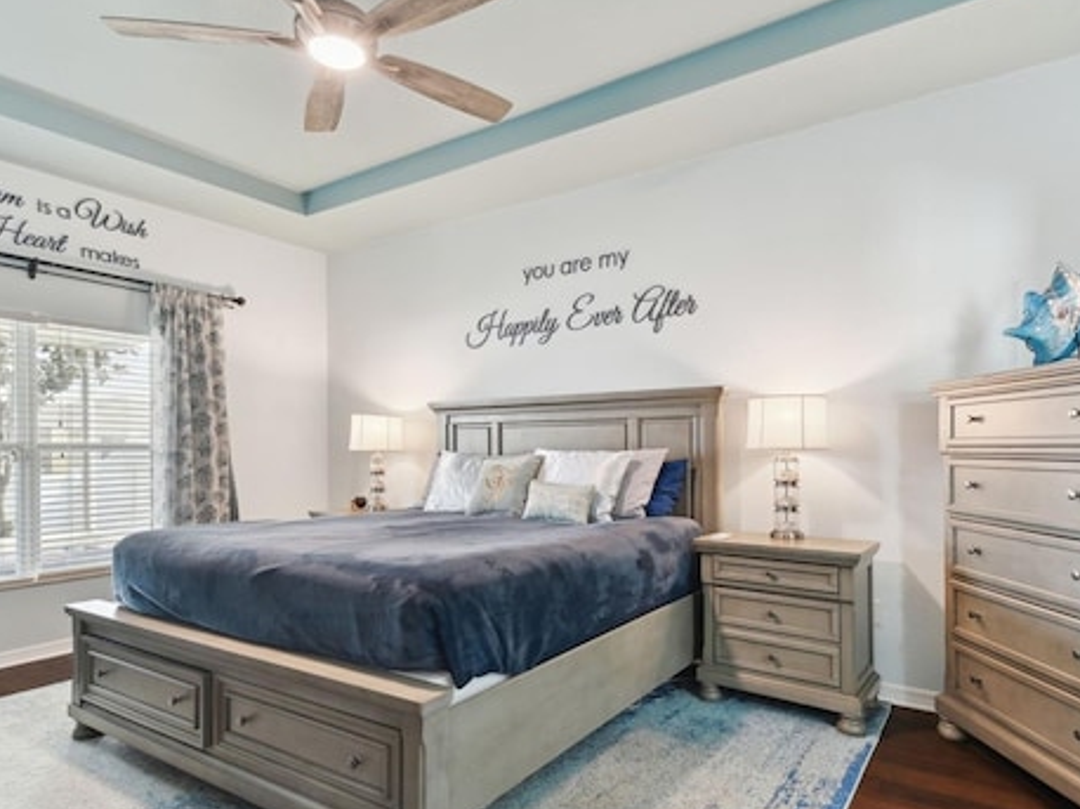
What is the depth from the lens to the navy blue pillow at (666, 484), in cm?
345.7
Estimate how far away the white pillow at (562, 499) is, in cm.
320.9
